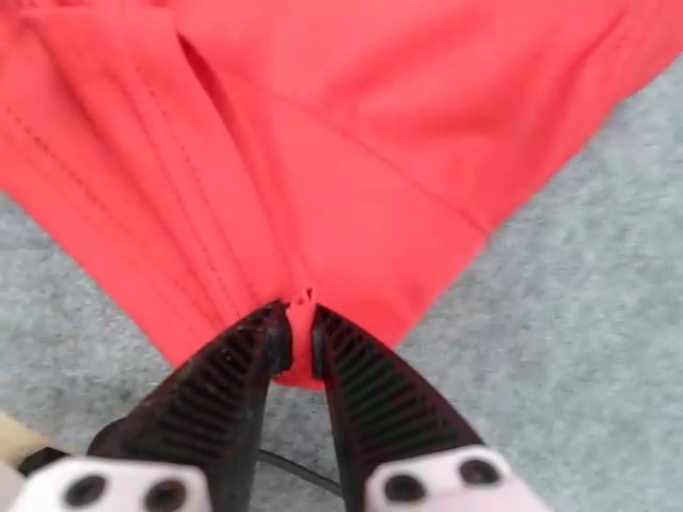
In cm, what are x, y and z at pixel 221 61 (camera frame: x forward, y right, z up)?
(13.7, -3.2, 5.4)

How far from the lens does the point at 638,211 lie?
0.668 ft

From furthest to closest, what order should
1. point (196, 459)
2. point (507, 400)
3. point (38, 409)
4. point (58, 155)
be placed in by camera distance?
point (507, 400) → point (38, 409) → point (58, 155) → point (196, 459)

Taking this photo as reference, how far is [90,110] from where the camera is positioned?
0.13 meters

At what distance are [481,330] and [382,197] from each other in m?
0.07

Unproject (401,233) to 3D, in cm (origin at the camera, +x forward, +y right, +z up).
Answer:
(16.7, 2.3, 0.6)

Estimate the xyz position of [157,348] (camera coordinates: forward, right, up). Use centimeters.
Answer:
(15.0, -5.5, -3.0)

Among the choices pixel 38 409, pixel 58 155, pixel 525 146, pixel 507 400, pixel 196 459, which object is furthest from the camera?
pixel 507 400

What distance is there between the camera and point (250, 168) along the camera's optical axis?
14.8 centimetres

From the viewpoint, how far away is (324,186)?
0.518 feet

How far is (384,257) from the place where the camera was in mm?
167

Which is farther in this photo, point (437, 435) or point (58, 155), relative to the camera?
point (58, 155)

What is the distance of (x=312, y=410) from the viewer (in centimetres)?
17.9

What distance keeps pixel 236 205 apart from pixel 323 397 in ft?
0.26

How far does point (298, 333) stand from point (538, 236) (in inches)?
4.41

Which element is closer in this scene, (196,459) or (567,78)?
(196,459)

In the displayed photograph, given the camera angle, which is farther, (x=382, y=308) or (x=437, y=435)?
(x=382, y=308)

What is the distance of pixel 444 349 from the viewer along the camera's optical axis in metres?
0.19

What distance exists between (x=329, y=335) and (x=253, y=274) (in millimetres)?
38

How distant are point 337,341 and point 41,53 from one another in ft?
0.34

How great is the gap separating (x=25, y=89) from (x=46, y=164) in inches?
0.75

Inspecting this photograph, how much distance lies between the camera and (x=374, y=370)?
0.352 ft

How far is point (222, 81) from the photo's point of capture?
5.51 inches
